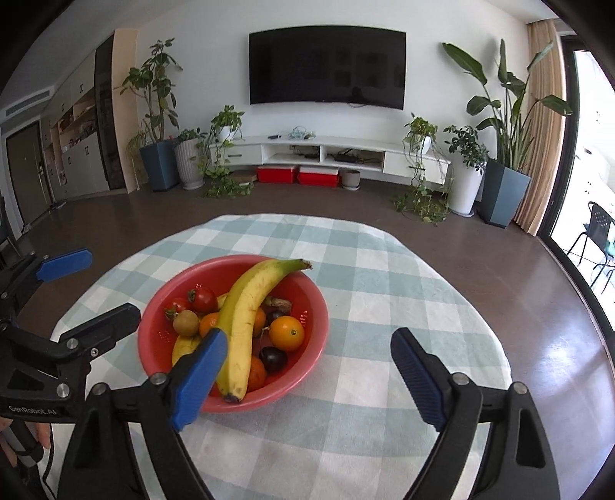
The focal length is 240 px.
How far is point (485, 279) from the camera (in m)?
1.066
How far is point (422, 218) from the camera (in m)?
1.530
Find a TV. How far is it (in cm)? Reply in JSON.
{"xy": [336, 72], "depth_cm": 144.2}
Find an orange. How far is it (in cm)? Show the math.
Location: (287, 334)
Opposite edges: (286, 315), (286, 351)
Size in the image = 351 - 315 = 36 px
Physical size ≈ 3.5 cm
Depth = focal length · physical size / size in the image = 240 · 3.5 / 36 = 23.3 cm
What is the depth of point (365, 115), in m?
1.684
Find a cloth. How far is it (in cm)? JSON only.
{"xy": [349, 434], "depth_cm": 17.2}
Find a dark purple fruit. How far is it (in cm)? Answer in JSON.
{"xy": [274, 358], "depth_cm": 21.6}
